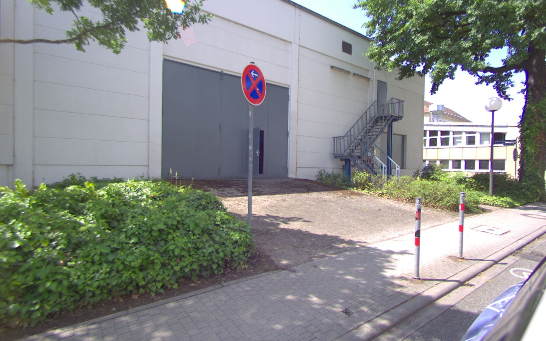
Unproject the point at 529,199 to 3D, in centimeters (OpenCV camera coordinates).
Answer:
(1039, 122, 1127)

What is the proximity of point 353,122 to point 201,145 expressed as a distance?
30.5 ft

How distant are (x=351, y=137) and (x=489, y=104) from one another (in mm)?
6510

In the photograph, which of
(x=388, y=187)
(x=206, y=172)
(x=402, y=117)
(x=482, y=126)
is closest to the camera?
(x=388, y=187)

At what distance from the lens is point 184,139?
34.2 ft

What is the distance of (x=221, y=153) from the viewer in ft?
37.3

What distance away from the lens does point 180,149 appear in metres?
10.3

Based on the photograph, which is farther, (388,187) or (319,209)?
(388,187)

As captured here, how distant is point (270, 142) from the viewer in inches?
502

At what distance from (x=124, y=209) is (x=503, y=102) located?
1298cm

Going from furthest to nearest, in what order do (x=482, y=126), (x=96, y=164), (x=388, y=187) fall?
(x=482, y=126) → (x=388, y=187) → (x=96, y=164)

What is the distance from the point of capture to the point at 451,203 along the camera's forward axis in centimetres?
828

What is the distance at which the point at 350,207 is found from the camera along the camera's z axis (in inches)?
302

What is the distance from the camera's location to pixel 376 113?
17.1 m

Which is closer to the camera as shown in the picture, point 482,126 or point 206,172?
point 206,172

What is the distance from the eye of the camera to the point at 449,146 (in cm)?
3097

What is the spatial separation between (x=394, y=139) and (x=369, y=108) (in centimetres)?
232

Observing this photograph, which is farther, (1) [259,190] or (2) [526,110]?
(2) [526,110]

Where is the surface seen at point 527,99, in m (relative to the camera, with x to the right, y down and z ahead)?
(11.43, -2.88, 12.52)

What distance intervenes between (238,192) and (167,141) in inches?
141

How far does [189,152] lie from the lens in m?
10.5

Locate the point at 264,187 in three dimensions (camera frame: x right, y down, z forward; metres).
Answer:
(-0.16, 0.66, 9.59)

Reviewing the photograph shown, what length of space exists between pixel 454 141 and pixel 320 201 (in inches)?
1161
